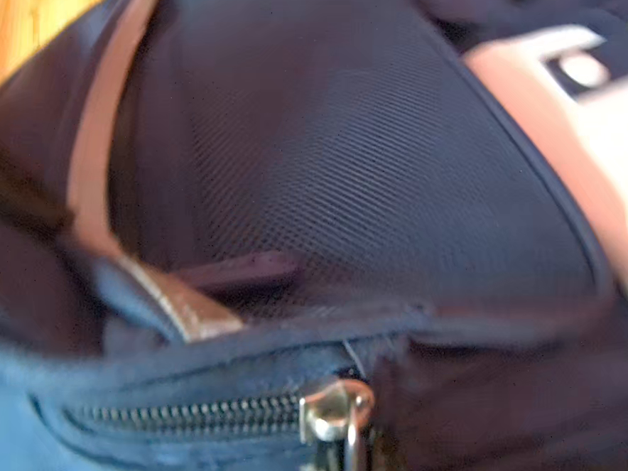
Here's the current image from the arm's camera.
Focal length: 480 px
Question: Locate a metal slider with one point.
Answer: x=333, y=410

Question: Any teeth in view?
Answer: yes

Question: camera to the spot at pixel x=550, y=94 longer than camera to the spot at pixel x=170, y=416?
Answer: yes

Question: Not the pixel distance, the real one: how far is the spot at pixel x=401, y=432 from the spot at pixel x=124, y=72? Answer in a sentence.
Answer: A string stretched from the spot at pixel x=401, y=432 to the spot at pixel x=124, y=72 would measure 14.5 cm.

